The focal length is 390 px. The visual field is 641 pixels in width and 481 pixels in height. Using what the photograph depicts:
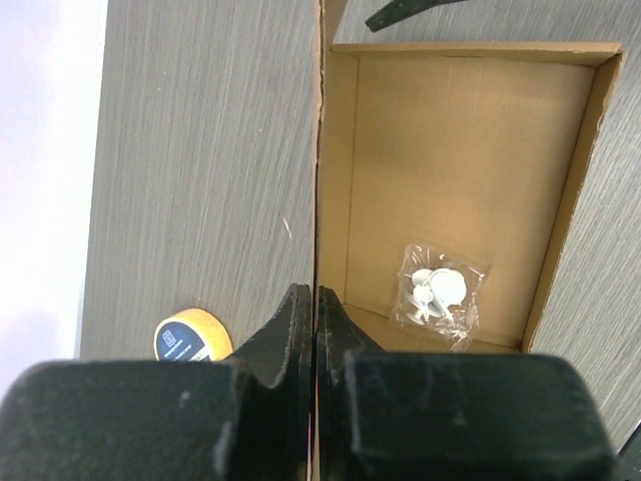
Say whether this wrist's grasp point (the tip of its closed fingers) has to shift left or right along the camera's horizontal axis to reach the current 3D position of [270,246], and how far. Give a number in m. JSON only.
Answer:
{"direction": "left", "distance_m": 0.056}

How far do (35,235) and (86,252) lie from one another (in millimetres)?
70

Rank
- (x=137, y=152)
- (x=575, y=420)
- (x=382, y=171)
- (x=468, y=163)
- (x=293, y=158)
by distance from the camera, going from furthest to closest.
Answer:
1. (x=137, y=152)
2. (x=293, y=158)
3. (x=382, y=171)
4. (x=468, y=163)
5. (x=575, y=420)

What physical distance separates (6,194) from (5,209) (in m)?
0.02

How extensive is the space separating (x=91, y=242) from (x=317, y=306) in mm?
596

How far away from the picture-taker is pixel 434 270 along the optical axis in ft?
1.21

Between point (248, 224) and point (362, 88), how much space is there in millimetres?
206

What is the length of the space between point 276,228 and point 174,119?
190 mm

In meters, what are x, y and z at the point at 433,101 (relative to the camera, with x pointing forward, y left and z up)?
(0.329, -0.094, 0.118)

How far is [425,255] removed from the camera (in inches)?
14.66

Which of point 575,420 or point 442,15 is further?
point 442,15

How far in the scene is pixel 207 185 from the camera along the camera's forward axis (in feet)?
1.58

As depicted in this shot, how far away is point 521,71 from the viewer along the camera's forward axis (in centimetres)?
29.6

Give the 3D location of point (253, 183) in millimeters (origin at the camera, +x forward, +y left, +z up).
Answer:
(453, 78, 68)

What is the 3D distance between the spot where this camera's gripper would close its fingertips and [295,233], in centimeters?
29.5

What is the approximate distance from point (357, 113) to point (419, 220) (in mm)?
113

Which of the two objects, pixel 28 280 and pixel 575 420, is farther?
pixel 28 280

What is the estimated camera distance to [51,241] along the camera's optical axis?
587 mm

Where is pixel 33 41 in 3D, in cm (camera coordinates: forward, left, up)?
(47.2, 34.9, 24.4)

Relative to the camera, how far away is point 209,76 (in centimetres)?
44.8

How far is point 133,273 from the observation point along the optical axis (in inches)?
22.45

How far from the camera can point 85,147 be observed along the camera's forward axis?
0.56 m

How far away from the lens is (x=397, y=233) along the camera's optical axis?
1.241 feet

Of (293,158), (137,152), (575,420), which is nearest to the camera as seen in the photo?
(575,420)

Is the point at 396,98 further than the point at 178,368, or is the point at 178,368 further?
the point at 396,98

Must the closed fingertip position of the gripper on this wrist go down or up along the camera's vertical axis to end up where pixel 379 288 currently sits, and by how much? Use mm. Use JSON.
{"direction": "down", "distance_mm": 28}

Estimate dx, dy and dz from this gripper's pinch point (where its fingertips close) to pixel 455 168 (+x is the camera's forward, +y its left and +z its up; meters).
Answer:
(0.190, -0.119, 0.082)
